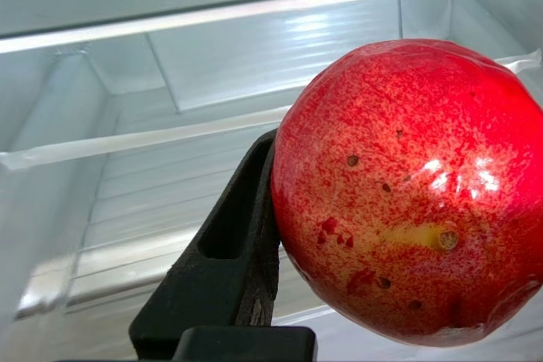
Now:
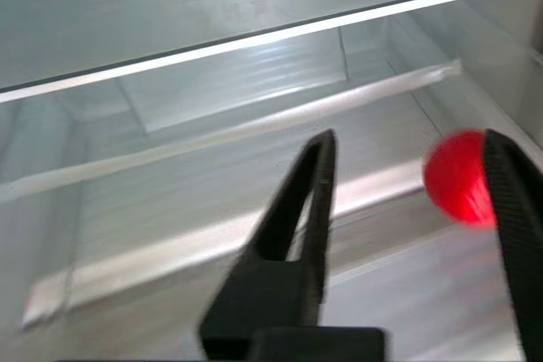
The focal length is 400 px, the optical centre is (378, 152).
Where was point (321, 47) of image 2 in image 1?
[377, 29]
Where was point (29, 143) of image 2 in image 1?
[55, 111]
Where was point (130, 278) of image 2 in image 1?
[144, 270]
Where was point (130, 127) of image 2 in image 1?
[164, 104]
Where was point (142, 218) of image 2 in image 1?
[162, 202]
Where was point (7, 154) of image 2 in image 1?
[29, 120]
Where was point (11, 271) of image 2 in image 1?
[15, 249]
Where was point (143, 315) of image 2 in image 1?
hidden
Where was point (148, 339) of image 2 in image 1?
hidden
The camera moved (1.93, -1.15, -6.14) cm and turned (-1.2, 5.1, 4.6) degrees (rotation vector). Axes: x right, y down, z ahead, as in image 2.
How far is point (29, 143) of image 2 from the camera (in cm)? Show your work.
Match in image 1: (55, 111)
Lens distortion: small
With the camera's turn undone = (55, 111) rotated by (1.2, -5.1, -4.6) degrees = (-12, 129)
Parallax in x = -12 - 29 = -41 px
Pixels from centre = -12 - 378 = -390 px
Depth = (focal length · move right - pixels from centre · move ahead) / parallax = (400 · 1.93 - (-390) · (-6.14)) / (-41) = (772 - 2394.6) / (-41) = -1622.6 / (-41) = 39.6 cm
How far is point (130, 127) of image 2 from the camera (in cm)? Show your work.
Match in image 1: (164, 104)
Lens distortion: small
With the camera's turn undone = (164, 104) rotated by (1.2, -5.1, -4.6) degrees = (111, 112)
Parallax in x = 111 - 130 = -19 px
Pixels from centre = 111 - 378 = -267 px
Depth = (focal length · move right - pixels from centre · move ahead) / parallax = (400 · 1.93 - (-267) · (-6.14)) / (-19) = (772 - 1639.38) / (-19) = -867.38 / (-19) = 45.7 cm
